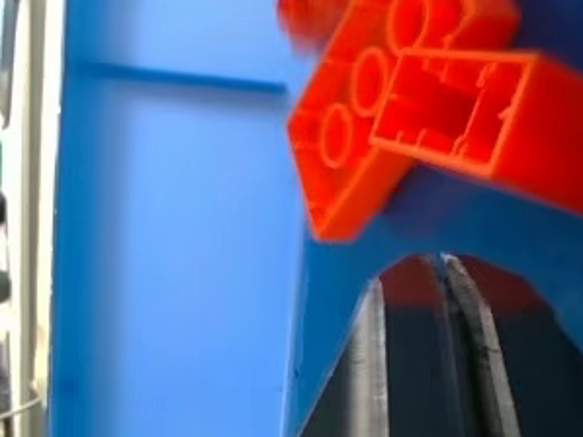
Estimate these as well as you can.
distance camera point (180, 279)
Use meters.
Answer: approx. 0.199 m
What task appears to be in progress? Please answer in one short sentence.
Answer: The gripper appears to be picking up or placing toy building blocks in a blue container.
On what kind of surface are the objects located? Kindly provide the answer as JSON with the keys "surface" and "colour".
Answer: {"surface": "smooth, plastic-looking container interior", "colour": "blue"}
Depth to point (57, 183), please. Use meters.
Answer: approx. 0.187 m
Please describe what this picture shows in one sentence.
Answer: The picture shows a close view of several orange-red plastic building blocks against a blue surface, with the dark jaws of a gripper at the lower right.
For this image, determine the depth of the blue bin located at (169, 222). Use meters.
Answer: approx. 0.196 m
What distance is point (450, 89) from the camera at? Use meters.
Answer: approx. 0.121 m
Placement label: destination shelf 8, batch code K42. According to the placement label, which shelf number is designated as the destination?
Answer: The designated destination is shelf 8.
